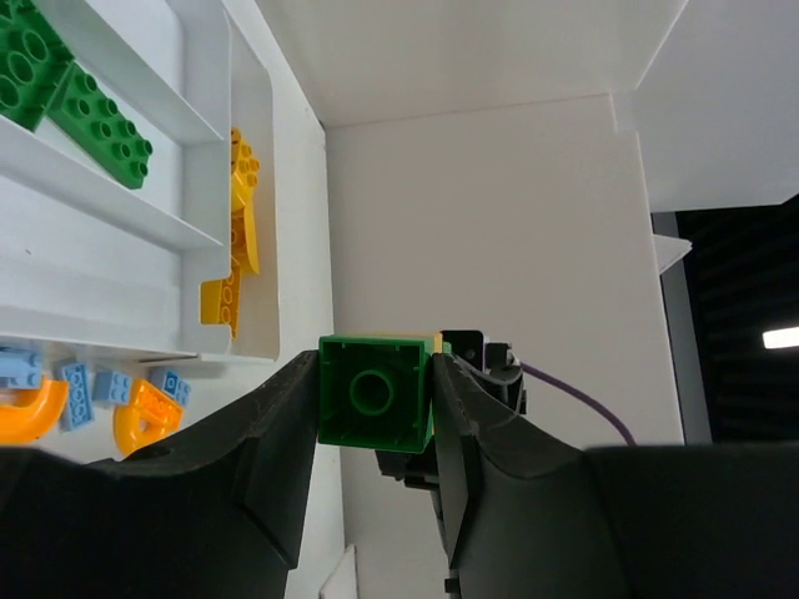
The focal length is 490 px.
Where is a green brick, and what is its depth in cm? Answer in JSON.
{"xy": [90, 117], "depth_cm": 24.9}
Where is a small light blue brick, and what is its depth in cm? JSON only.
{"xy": [112, 383], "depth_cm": 25.7}
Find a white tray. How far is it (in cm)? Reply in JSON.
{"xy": [106, 262], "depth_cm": 26.7}
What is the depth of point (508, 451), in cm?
7.4
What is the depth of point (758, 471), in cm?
3.3
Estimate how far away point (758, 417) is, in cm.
316.0
